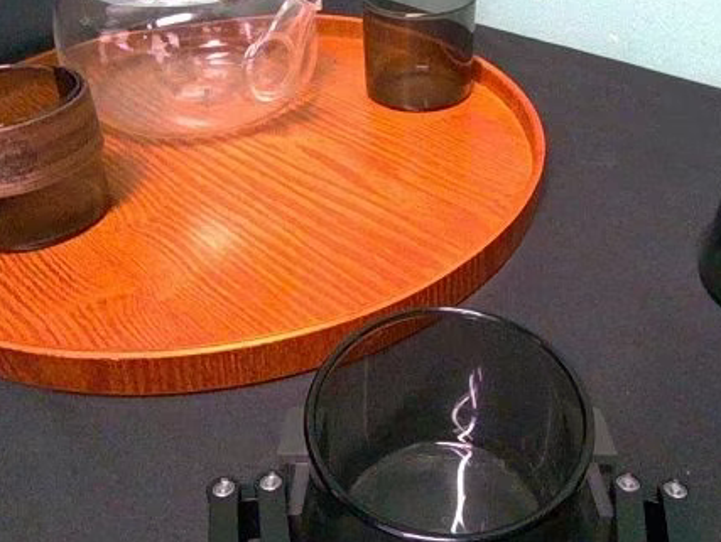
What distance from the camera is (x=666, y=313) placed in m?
0.257

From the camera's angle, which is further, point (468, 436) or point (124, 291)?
point (124, 291)

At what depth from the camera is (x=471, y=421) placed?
0.640 feet

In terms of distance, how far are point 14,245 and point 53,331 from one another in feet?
0.189

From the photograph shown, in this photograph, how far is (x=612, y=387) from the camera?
0.230 meters

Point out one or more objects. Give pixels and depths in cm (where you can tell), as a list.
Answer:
- glass (446, 421)
- tray (299, 237): 30.1 cm

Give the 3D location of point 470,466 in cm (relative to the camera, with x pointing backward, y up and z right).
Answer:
(-19.2, -5.6, 3.2)

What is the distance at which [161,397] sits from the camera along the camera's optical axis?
23.8cm

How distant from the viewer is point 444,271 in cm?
25.7

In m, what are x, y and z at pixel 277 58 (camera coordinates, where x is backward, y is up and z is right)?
(-0.344, 0.111, -0.043)

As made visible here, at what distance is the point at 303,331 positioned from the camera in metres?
0.232

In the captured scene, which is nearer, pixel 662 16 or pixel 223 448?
pixel 223 448

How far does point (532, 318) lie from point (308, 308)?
88mm

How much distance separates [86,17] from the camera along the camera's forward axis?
0.339m

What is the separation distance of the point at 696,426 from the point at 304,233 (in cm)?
17.6

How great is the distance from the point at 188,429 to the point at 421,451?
3.12 inches

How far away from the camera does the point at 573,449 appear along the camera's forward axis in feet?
0.551

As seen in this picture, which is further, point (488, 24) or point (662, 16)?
point (488, 24)
